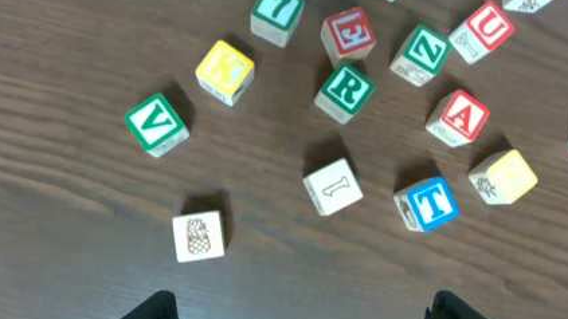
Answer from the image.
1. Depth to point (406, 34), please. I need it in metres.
0.349 meters
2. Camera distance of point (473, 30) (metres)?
0.322 meters
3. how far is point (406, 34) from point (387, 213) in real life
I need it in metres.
0.145 meters
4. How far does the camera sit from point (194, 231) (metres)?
0.287 meters
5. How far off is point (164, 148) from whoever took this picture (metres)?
0.309 meters
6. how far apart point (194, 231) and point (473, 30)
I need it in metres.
0.249 meters
